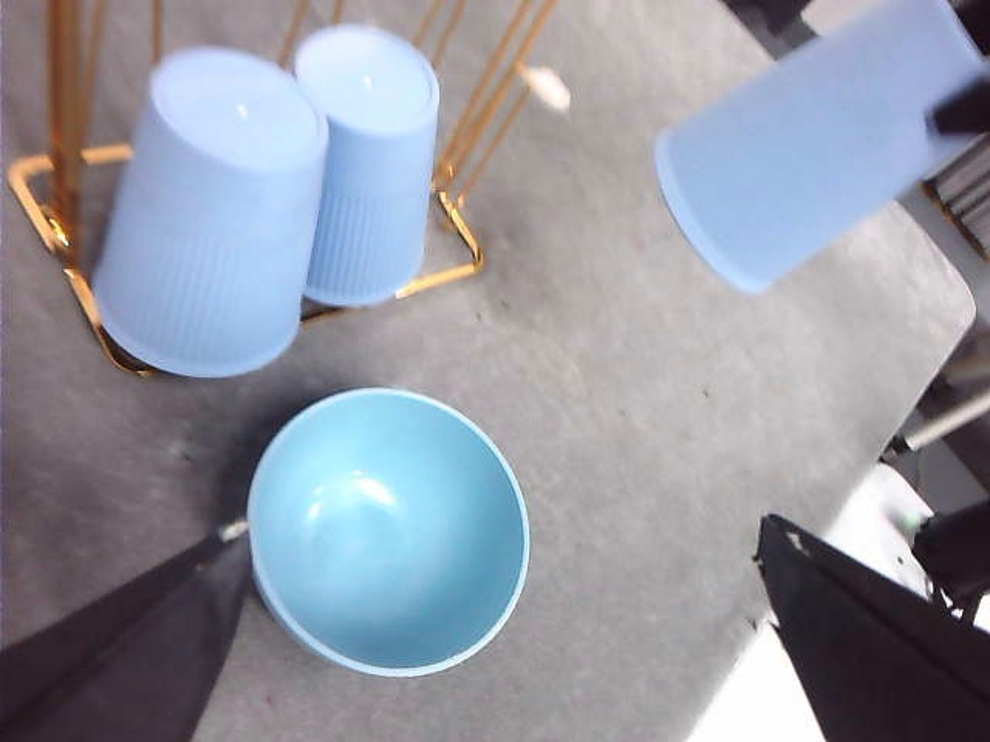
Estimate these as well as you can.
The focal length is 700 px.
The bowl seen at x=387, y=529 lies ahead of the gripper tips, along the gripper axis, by 7.2 in.
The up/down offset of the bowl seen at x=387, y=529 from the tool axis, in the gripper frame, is 4.6 in down.
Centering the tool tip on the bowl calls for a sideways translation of 2.3 in left.
